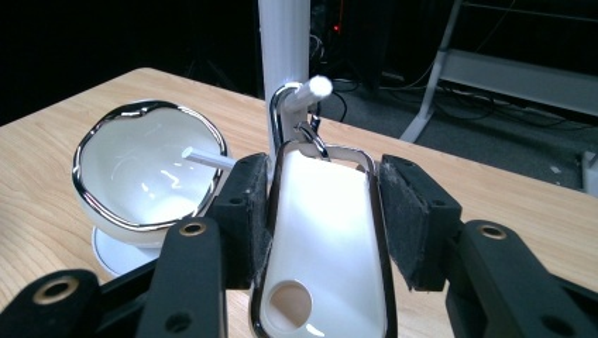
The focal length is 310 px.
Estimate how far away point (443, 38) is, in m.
1.37
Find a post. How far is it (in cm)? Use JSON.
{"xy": [284, 42], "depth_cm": 12.2}
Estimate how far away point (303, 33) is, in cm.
12.3
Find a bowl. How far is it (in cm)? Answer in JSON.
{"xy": [148, 165], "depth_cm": 30.9}
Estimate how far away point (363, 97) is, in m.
1.89
